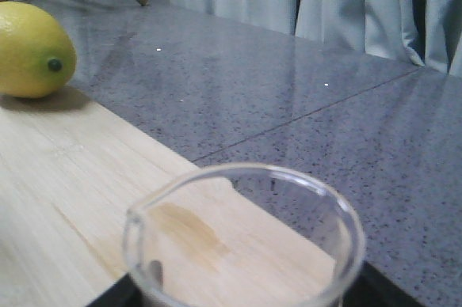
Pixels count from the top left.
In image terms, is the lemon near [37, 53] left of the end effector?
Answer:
Yes
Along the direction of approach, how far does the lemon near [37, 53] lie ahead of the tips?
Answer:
7in
